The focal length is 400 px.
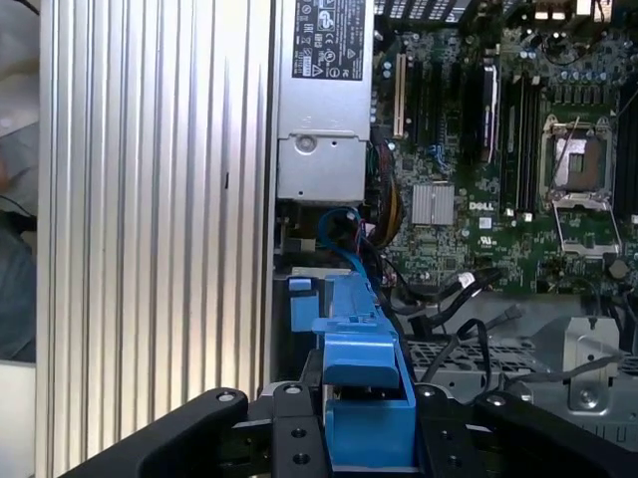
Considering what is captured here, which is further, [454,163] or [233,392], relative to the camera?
[454,163]

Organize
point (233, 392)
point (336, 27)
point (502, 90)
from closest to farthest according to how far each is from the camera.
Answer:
point (233, 392) → point (336, 27) → point (502, 90)

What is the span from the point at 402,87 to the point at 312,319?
0.264m

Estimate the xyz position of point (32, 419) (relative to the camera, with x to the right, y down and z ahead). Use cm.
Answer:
(-41.6, 25.5, 56.3)

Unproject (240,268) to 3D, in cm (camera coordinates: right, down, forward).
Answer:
(-9.1, 2.9, 45.5)

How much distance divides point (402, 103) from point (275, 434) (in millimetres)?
383

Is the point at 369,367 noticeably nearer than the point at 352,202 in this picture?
Yes

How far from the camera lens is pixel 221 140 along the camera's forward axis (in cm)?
45.0

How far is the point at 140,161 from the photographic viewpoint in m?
0.451

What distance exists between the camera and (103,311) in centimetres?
45.9

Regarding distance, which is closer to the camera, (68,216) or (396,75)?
(396,75)

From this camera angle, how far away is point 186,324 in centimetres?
45.8

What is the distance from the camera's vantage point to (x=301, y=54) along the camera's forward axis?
0.915 ft

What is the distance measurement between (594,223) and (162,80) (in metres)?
0.506

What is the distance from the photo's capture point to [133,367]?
0.458m

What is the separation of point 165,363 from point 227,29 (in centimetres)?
39.2

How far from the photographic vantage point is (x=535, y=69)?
0.412 meters

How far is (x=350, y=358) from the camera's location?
0.113m

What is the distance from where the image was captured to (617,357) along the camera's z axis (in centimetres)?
33.8

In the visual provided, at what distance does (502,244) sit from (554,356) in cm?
12.3

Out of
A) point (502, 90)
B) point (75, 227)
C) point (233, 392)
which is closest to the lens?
point (233, 392)

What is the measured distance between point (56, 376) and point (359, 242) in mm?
397

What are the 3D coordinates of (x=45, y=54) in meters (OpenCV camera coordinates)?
(-0.314, -0.217, 0.446)
